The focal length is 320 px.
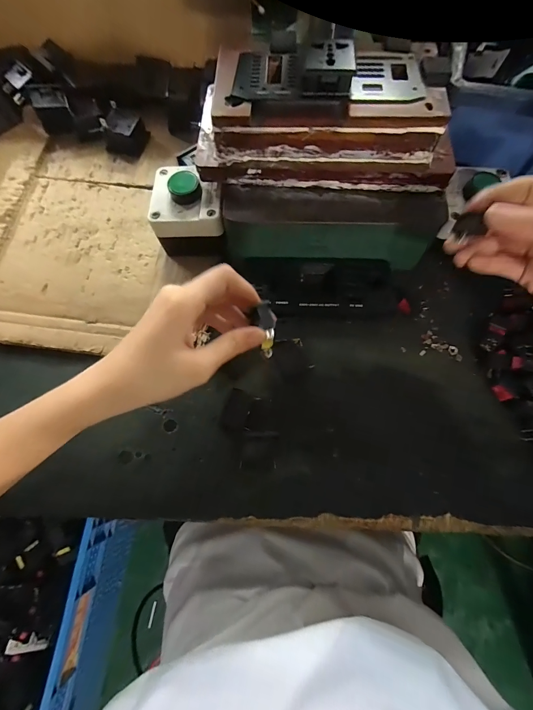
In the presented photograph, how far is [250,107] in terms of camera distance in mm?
241

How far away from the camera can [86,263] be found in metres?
0.329

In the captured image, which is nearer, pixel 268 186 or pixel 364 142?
pixel 364 142

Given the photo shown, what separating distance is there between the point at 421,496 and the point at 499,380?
0.124m

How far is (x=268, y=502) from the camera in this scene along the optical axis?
0.266m

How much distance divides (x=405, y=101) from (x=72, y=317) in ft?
1.122

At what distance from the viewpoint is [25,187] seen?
35.6 centimetres

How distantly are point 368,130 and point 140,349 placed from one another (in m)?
0.234

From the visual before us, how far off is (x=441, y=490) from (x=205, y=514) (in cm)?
19.4

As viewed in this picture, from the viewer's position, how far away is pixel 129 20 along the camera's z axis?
359 millimetres

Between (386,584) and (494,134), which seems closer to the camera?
(494,134)

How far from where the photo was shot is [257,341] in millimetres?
225

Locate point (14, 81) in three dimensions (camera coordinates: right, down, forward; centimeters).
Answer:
(-28.2, -30.7, 35.6)

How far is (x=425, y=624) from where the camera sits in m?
0.296

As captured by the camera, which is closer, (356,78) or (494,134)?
(356,78)

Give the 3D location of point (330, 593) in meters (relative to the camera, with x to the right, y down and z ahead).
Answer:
(0.061, 0.229, 0.304)

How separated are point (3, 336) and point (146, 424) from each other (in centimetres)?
16.3

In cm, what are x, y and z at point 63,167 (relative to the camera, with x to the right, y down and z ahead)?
(-23.8, -22.0, 37.1)

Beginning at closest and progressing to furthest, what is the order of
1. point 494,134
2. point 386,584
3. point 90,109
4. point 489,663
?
1. point 494,134
2. point 386,584
3. point 90,109
4. point 489,663

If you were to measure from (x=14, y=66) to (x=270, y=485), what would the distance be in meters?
0.528

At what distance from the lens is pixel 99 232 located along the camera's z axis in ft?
1.122

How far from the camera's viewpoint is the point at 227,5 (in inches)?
12.68

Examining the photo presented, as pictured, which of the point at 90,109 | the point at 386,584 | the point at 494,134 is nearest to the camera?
the point at 494,134
